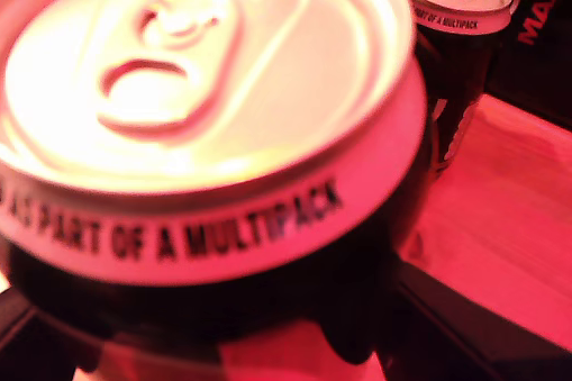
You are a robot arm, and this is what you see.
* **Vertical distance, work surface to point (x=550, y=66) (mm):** 43
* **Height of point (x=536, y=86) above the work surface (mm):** 25
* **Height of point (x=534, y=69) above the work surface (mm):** 36
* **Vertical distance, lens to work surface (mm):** 259
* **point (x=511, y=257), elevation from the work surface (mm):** 0
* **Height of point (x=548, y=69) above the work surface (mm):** 40
